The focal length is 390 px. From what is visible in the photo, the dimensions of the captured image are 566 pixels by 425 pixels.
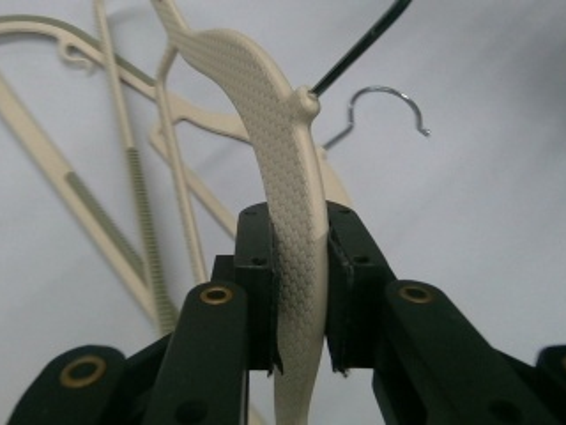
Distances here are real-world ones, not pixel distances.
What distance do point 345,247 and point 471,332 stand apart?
28 mm

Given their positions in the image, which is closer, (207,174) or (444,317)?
(444,317)

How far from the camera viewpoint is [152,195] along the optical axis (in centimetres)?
20.7

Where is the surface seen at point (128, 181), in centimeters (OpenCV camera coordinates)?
(-8.7, -1.7, 20.9)

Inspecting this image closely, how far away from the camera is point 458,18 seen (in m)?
0.308

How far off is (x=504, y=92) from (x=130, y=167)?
0.256 metres

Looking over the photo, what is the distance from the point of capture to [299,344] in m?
0.089

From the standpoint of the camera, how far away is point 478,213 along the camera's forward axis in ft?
0.754

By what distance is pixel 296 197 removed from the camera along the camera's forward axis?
0.282 ft

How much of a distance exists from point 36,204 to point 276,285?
17.5 centimetres

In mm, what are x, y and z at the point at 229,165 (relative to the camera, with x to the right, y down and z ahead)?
(-32, -27, 222)

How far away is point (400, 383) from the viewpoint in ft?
0.233

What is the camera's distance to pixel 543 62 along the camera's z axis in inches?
11.63

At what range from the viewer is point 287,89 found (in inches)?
3.36

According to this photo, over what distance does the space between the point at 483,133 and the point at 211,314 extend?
248 mm

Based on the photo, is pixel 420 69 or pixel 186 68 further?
pixel 420 69

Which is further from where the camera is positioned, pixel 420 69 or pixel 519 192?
pixel 420 69

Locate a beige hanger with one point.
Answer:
[282,149]
